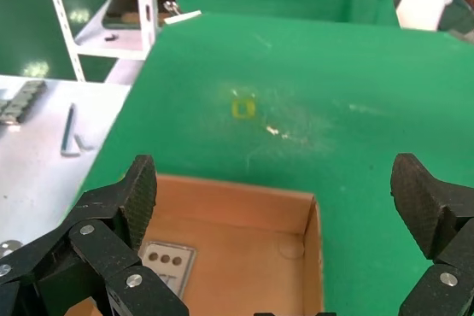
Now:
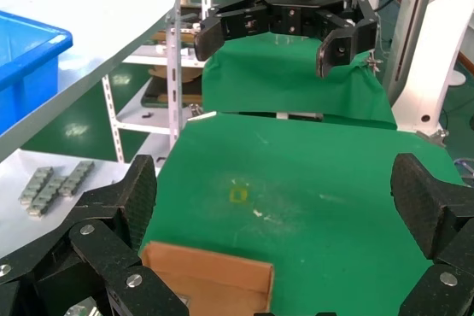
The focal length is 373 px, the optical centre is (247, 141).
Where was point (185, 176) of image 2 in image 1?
[170, 88]
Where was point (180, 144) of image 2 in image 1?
[157, 51]
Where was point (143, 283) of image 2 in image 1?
on the gripper
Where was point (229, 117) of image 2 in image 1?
[217, 17]
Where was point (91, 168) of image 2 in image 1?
[42, 89]
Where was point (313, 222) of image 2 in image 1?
[347, 139]
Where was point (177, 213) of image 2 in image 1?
[163, 134]
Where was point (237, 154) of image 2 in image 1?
[235, 59]
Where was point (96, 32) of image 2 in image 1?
out of view
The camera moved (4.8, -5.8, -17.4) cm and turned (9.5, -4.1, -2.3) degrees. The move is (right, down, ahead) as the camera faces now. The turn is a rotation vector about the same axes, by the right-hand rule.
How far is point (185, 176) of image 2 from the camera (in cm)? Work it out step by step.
In image 1: (170, 88)
Lens distortion: small
Corrected for the turn = (170, 88) rotated by (-9.5, 4.1, 2.3) degrees = (199, 148)
Disparity in y = 148 - 176 = -28 px
Pixels from centre = 148 - 141 = 7 px
Depth = (focal length · move down - pixels from centre · move ahead) / disparity = (373 · (-5.8) - 7 · (-17.4)) / (-28) = (-2163.4 - (-121.8)) / (-28) = -2041.6 / (-28) = 72.9 cm
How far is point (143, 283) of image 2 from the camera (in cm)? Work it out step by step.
In image 1: it moves with the camera, so can't triangulate
Depth by eye ≈ 8.6 cm
